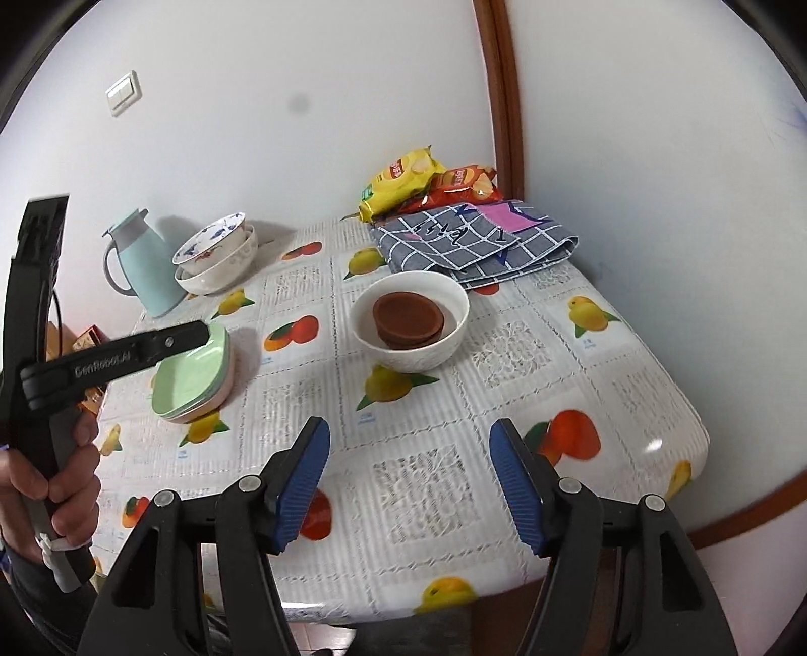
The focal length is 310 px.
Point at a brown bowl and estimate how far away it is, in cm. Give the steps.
Location: (410, 320)
Edges: (375, 325), (442, 312)
Apparent span = sqrt((442 - 375)^2 + (325 - 312)^2) = 68 px
Actual span ≈ 7.2 cm
Depth = focal length * actual span / apparent span = 310 * 7.2 / 68 = 32.8 cm
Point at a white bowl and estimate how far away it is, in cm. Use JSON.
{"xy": [433, 285], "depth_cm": 34.6}
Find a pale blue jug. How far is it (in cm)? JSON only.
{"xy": [155, 260], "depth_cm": 47.3}
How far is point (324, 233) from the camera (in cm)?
60.0
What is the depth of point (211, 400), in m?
0.312
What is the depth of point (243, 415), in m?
0.320
